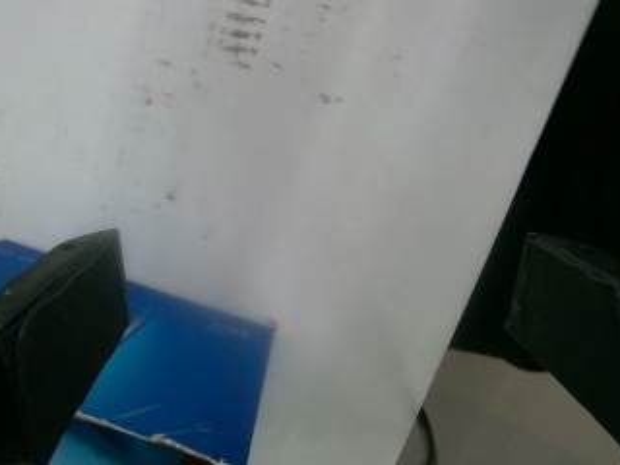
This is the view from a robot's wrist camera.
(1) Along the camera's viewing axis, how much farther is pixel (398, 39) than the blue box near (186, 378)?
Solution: 66 mm
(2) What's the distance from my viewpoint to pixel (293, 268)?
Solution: 349 mm
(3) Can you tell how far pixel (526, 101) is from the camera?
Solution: 328 mm
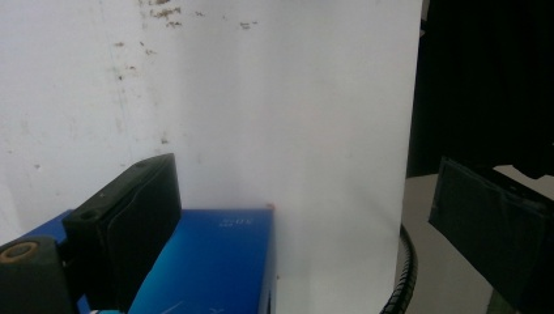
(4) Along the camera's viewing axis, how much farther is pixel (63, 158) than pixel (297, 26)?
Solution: 49 mm
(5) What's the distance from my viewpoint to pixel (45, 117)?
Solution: 303 mm
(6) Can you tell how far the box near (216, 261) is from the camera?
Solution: 238 mm
